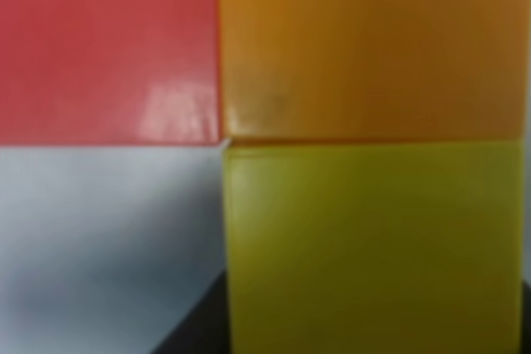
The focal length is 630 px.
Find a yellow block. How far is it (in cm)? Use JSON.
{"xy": [370, 263], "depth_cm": 8.8}
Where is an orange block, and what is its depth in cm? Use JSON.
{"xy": [376, 12], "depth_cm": 8.5}
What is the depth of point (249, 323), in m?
0.09
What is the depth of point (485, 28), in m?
0.09
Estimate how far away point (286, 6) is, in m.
0.09
